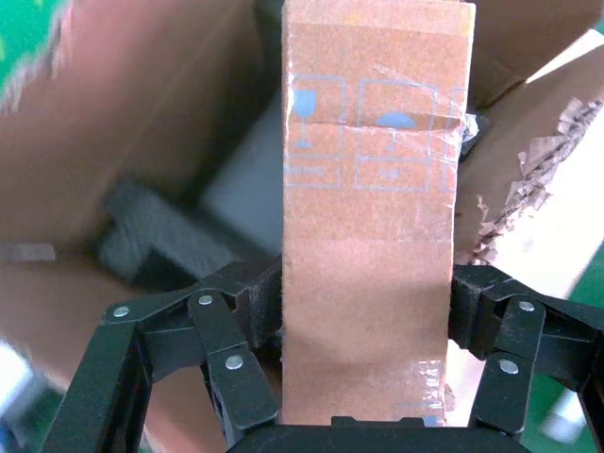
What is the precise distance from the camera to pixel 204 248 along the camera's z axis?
0.424 m

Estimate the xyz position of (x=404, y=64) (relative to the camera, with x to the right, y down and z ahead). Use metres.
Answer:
(0.029, -0.046, 0.115)

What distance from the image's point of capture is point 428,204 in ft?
0.396

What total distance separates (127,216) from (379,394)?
1.198ft

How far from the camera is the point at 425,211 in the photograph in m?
0.121

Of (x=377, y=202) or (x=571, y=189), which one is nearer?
(x=377, y=202)

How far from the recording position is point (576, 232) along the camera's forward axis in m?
0.463

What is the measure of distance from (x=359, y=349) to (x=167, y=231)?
337 mm

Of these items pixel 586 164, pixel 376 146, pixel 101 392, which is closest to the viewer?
pixel 101 392

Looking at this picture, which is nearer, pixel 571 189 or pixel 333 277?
pixel 333 277

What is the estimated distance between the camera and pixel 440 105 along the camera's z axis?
4.61 inches

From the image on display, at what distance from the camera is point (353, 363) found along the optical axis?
4.98 inches

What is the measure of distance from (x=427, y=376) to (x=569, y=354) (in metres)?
0.042

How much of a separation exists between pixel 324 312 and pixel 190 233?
1.062 feet

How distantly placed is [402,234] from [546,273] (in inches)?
17.20

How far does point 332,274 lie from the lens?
0.403 feet

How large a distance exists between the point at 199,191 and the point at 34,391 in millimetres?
309

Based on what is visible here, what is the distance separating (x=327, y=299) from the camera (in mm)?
124

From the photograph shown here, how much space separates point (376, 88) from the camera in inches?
4.58

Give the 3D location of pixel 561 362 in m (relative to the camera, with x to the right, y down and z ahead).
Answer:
(0.068, 0.036, 0.102)

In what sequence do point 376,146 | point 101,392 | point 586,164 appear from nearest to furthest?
point 101,392 < point 376,146 < point 586,164

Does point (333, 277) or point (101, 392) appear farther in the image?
point (333, 277)

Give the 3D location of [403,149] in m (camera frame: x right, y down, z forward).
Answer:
(0.030, -0.022, 0.119)
